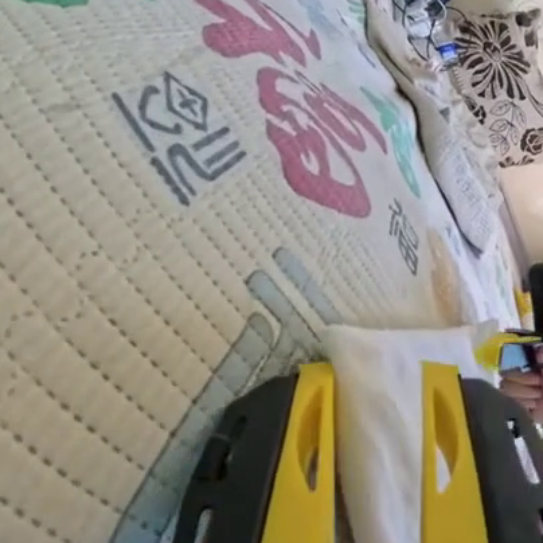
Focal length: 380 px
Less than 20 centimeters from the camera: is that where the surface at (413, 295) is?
no
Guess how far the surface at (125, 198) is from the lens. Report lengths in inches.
5.8
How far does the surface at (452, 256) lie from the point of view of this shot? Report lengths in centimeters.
54.4
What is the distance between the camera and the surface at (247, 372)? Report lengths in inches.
6.3
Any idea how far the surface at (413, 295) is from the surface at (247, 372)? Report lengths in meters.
0.236
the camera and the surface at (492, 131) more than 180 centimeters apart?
no
